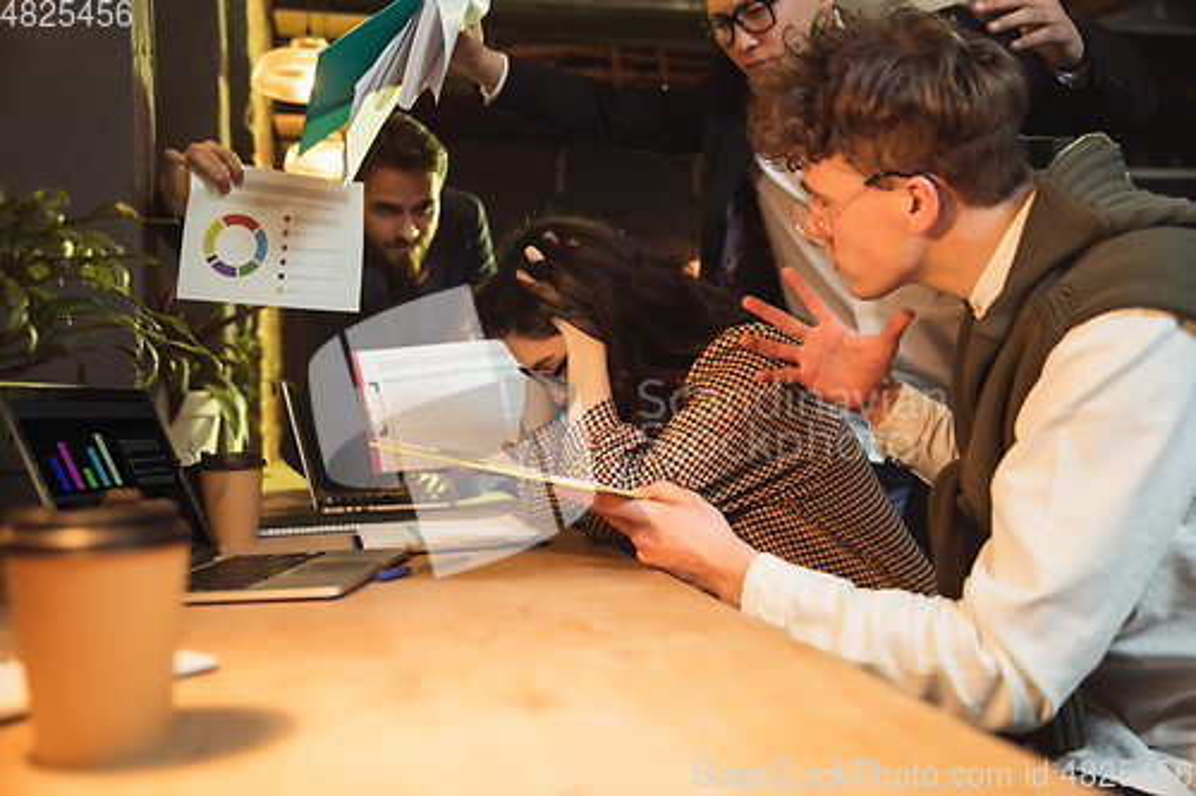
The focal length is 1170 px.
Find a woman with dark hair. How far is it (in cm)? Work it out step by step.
Location: (682, 405)
Endpoints: (501, 266), (931, 586)
Apparent size = √((931 - 501)² + (586 - 266)²) = 536 px
True size ≈ 76.9 cm
Distance = focal length · true size / apparent size = 1170 · 76.9 / 536 = 167.9 cm
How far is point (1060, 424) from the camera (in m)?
1.088
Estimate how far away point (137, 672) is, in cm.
79.9
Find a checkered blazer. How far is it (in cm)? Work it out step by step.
Location: (745, 467)
Endpoints: (539, 429), (926, 562)
Apparent size = √((926 - 539)² + (562 - 429)²) = 409 px
True size ≈ 57.3 cm
Distance = focal length · true size / apparent size = 1170 · 57.3 / 409 = 163.9 cm
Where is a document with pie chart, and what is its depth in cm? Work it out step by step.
Location: (273, 242)
Endpoints: (182, 242), (359, 242)
Apparent size = 359 - 182 = 177 px
True size ≈ 27.9 cm
Distance = focal length · true size / apparent size = 1170 · 27.9 / 177 = 184.4 cm
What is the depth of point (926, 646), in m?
1.098
